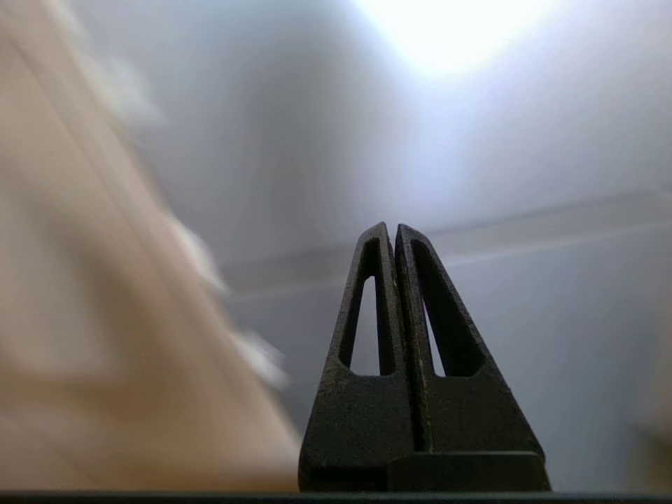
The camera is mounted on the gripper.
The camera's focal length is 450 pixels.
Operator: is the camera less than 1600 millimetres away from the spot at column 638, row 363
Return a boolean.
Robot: True
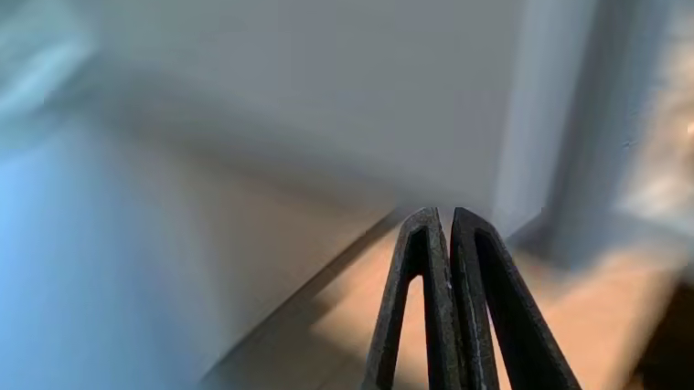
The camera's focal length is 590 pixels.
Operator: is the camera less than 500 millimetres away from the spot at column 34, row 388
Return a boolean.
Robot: False
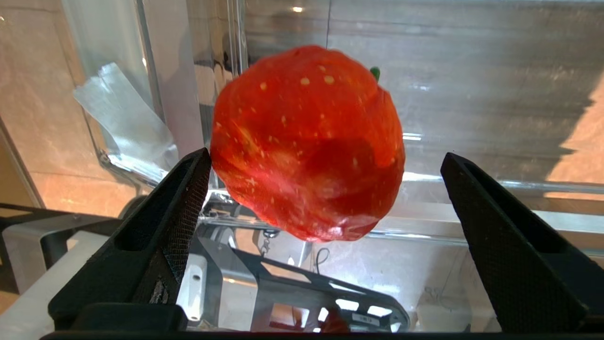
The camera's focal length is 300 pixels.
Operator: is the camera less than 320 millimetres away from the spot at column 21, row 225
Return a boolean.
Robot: False
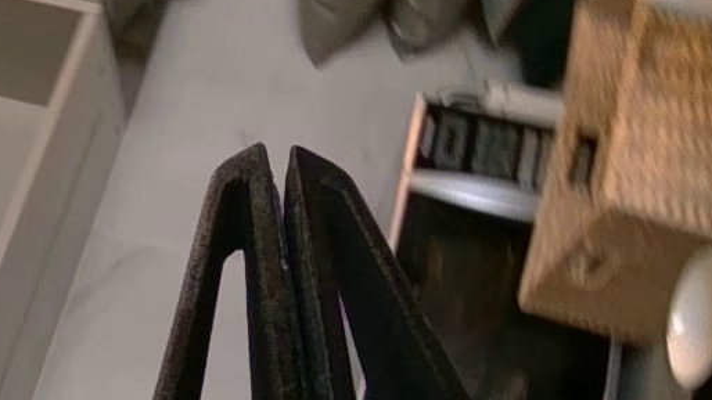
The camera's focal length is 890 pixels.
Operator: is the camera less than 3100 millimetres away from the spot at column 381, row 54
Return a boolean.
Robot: True
